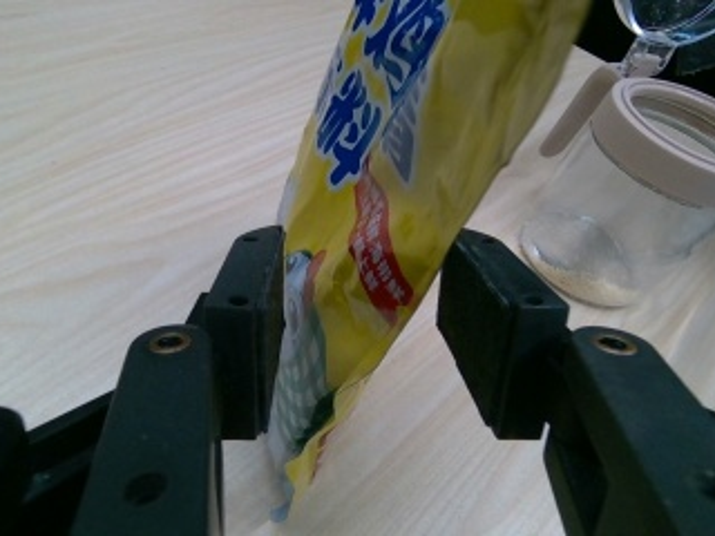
> Could you figure out which of the spot at [70, 356] and the spot at [168, 197] is farther away?
spot at [168, 197]
> Estimate the distance that separates the spot at [161, 407] and the spot at [376, 472]. Answer in cm. Just the number.
14.2
> Estimate how far from the lens the spot at [161, 407] is. Answer in cm. Just the number.
5.9
> The spot at [376, 472] is how far from the camera, in cm? Just the number.
18.4
> Along the viewing direction, how far away is the spot at [707, 398], in cm? Just the number.
25.0
> How far does the spot at [322, 338] lie from the point of view of this shot, in cm? Just the number.
9.0
> distance from the spot at [322, 338] to the spot at [70, 356], in cm? Just the number.
14.1
> Depth of the spot at [338, 264] from the viewer, in cm? Just the number.
8.5
